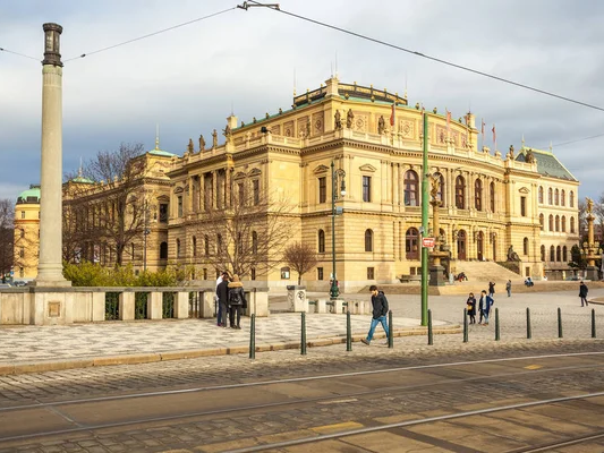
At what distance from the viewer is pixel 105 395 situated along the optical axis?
10.0 meters

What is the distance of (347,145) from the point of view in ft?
206

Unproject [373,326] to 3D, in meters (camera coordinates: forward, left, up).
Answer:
(18.17, -2.02, -2.83)

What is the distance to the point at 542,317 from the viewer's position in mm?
30482

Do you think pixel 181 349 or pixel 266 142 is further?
pixel 266 142

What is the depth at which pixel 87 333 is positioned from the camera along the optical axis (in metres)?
18.8

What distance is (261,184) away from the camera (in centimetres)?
6570

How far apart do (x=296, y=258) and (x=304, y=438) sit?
50608 millimetres

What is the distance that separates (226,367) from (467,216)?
209ft

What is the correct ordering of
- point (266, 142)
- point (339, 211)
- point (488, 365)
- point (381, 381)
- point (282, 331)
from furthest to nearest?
point (266, 142) > point (339, 211) > point (282, 331) > point (488, 365) > point (381, 381)

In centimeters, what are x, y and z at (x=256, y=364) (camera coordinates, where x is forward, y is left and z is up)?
(1420, 100, -305)

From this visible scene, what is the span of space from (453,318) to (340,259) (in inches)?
1258

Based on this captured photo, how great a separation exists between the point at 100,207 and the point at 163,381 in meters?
43.7

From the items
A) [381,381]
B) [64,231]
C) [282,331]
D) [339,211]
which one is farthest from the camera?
[64,231]

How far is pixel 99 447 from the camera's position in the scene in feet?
22.8

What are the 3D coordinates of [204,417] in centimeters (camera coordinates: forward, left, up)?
(855, 130, -255)

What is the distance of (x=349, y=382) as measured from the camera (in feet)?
37.8

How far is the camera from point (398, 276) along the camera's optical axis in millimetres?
65574

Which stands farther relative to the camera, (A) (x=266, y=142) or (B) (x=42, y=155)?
(A) (x=266, y=142)

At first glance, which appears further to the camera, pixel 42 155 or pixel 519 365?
pixel 42 155

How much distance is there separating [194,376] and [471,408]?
17.8 feet

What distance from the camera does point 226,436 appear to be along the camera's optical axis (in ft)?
24.7

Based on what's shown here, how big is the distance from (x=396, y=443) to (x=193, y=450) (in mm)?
2269
